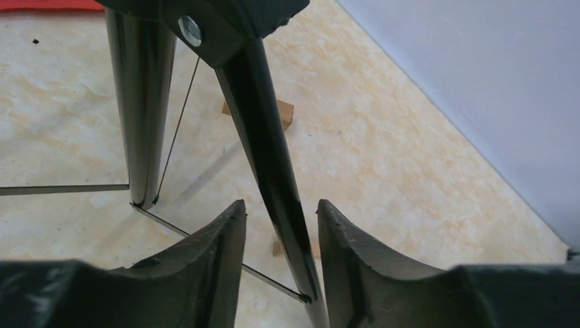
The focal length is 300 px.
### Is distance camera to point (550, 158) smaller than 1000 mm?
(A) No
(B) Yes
(B)

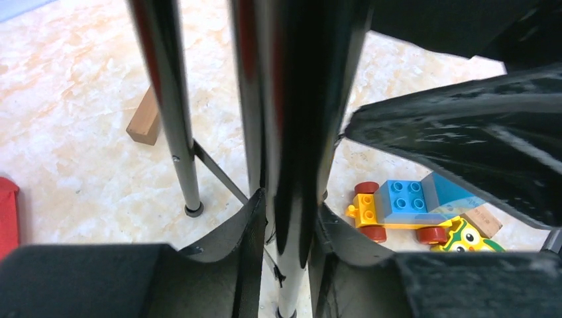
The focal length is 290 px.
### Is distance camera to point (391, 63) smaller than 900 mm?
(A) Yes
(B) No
(A)

